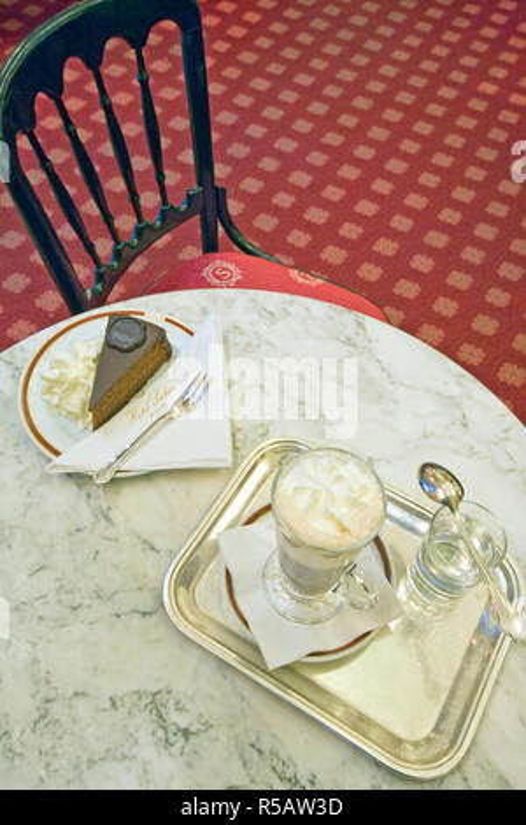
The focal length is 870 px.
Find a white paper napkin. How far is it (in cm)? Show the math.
Pixel: (176, 434)
Edges: (51, 473), (223, 374)
Size in the image = √((223 − 51)² + (473 − 374)²) = 198 px
True size ≈ 17.1 cm
Distance = focal length × true size ÷ size in the image = 870 × 17.1 ÷ 198 = 75.1 cm
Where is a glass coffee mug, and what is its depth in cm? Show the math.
Pixel: (323, 534)
Edges: (307, 624), (335, 448)
Size in the image = √((335 − 307)² + (624 − 448)²) = 178 px
True size ≈ 12.7 cm
Distance = focal length × true size ÷ size in the image = 870 × 12.7 ÷ 178 = 62.1 cm
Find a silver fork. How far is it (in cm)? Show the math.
Pixel: (156, 425)
Edges: (95, 483), (207, 378)
Size in the image = √((207 − 95)² + (483 − 378)²) = 154 px
True size ≈ 13.6 cm
Distance = focal length × true size ÷ size in the image = 870 × 13.6 ÷ 154 = 76.8 cm
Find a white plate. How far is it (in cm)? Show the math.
Pixel: (30, 388)
Edges: (25, 429), (139, 309)
Size in the image = √((139 − 25)² + (429 − 309)²) = 166 px
True size ≈ 14.1 cm
Distance = focal length × true size ÷ size in the image = 870 × 14.1 ÷ 166 = 73.9 cm
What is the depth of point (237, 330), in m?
0.830
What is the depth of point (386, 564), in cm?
69.7
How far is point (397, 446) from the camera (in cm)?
76.0
